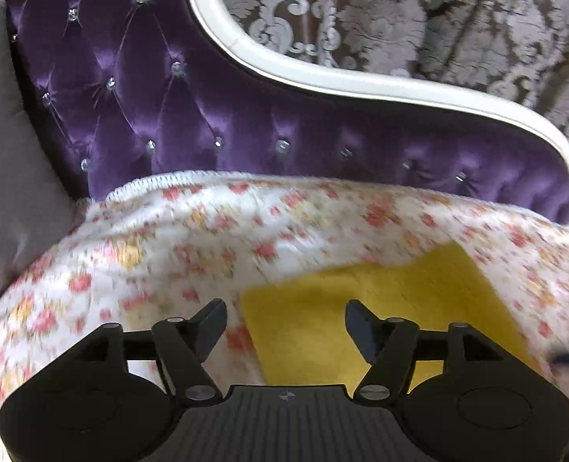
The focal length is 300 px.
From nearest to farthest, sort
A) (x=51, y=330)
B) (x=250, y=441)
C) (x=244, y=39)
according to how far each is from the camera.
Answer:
(x=250, y=441) → (x=51, y=330) → (x=244, y=39)

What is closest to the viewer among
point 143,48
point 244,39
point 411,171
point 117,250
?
point 117,250

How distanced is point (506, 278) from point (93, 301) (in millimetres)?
461

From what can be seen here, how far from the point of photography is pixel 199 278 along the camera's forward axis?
261 mm

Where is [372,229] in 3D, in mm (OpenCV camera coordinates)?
(104, -3, 339)

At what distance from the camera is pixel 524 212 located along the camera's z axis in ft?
1.311

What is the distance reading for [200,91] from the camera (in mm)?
367

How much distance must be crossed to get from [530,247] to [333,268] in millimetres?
346

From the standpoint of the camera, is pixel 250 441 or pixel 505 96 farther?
pixel 505 96

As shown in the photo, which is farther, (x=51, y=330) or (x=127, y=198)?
(x=127, y=198)

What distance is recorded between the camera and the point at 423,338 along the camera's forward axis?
0.288ft

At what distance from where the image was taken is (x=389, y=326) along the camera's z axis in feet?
0.329

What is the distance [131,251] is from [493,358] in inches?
11.85

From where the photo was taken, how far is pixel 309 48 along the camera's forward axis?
0.385 meters

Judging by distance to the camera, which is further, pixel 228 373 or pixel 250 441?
pixel 228 373

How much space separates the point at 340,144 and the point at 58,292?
1.319ft

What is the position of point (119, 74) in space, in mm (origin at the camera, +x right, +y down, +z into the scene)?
(-228, -219, 320)

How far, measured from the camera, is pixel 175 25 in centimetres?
31.9

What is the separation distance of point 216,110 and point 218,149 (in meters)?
0.057

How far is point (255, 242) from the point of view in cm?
31.1

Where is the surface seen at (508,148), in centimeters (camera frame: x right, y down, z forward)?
(38.0, -14.3, 37.9)

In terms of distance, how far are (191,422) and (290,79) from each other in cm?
42.9

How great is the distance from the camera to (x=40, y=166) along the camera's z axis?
23.6 cm
